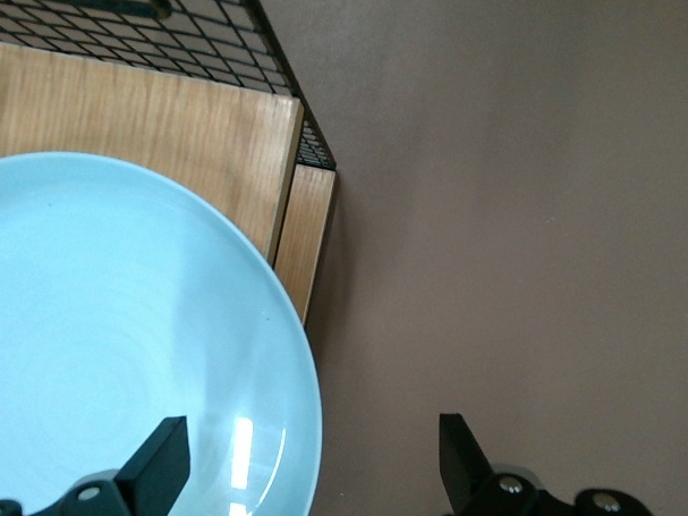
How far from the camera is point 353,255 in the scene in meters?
0.322

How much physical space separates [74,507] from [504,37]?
1.147 feet

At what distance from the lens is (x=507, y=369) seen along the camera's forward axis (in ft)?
1.049

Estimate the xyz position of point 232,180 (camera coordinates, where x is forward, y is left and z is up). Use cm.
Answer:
(16.1, 4.1, 2.8)

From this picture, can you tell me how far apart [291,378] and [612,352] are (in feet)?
0.889

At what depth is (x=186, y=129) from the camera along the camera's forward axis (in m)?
0.161

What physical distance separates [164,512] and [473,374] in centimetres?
24.4

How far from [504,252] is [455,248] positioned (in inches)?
1.41

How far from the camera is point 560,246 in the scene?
31.4 centimetres

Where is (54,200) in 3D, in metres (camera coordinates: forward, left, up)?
(0.152, 0.101, 0.020)

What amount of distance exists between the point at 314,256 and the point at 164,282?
14.9cm

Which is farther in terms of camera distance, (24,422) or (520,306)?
(520,306)

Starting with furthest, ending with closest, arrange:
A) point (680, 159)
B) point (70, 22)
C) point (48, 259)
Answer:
point (680, 159)
point (48, 259)
point (70, 22)

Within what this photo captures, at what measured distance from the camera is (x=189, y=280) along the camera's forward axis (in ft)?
0.503

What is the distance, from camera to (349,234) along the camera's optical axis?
32.2cm

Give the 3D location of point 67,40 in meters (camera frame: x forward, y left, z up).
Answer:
(0.151, 0.095, 0.075)

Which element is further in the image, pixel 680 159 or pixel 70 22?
pixel 680 159

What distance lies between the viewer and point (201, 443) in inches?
6.11

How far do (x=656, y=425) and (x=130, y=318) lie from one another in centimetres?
35.5

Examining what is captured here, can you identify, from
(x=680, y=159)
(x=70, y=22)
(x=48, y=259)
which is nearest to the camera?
(x=70, y=22)

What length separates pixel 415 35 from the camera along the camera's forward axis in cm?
31.6

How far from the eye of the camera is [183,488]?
144 mm
